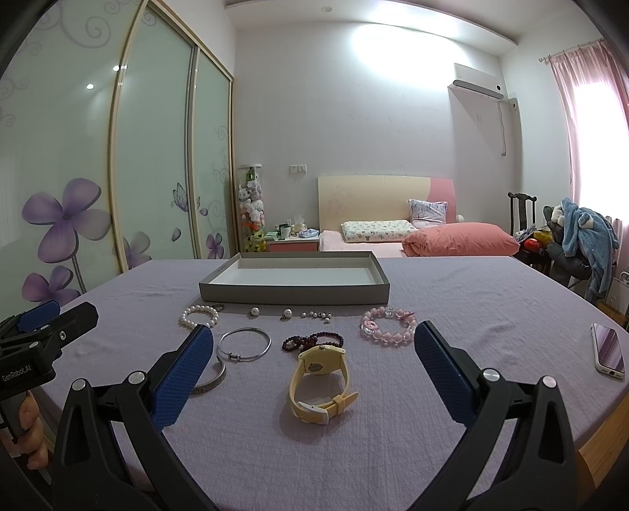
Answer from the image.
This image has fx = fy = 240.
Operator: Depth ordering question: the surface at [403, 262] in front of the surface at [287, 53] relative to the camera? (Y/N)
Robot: Y.
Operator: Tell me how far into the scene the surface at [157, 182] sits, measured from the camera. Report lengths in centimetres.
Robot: 119
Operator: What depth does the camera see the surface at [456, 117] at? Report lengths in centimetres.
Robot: 210
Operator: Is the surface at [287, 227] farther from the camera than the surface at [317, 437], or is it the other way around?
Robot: surface at [287, 227]
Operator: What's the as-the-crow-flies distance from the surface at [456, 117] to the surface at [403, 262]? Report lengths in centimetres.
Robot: 261
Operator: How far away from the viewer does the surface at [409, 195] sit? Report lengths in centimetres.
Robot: 230
